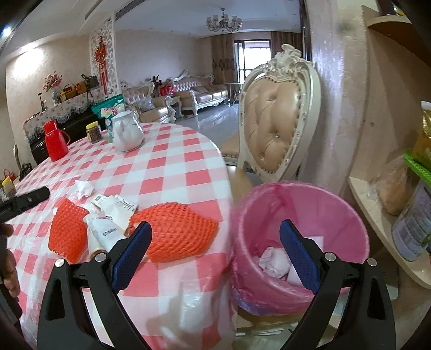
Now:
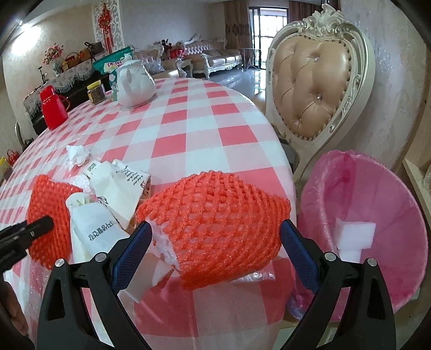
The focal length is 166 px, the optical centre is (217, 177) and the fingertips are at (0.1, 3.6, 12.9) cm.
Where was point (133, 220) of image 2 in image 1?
[127, 230]
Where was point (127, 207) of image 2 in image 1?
[124, 222]
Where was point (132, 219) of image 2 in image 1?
[126, 229]
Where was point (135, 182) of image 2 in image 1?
[129, 208]
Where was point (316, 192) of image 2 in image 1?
[241, 215]
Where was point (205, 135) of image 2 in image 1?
[176, 178]
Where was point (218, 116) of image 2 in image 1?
[188, 162]
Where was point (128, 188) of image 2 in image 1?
[124, 211]
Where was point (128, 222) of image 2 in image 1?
[124, 231]
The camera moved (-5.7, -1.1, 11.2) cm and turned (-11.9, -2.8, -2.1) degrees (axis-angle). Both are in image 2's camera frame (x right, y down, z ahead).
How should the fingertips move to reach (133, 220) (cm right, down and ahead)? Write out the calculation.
Same point in image 1: (127, 230)
Lens distortion: too large to triangulate
Depth ≈ 14.4 cm
Right of the camera ≈ -8.2 cm
Down from the camera ≈ 4.2 cm
Offset = (right, down, depth) − fingertips = (-8.2, 4.2, 14.4) − (0.1, 3.6, 12.9) = (-8.3, 0.6, 1.5) cm
Between the fingers? no
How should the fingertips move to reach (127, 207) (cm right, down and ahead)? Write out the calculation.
Same point in image 1: (124, 222)
Lens distortion: too large to triangulate
Depth ≈ 14.2 cm
Right of the camera ≈ -8.7 cm
Down from the camera ≈ 2.9 cm
Offset = (right, down, depth) − fingertips = (-8.7, 2.9, 14.2) − (0.1, 3.6, 12.9) = (-8.8, -0.7, 1.3) cm
Between the fingers? no
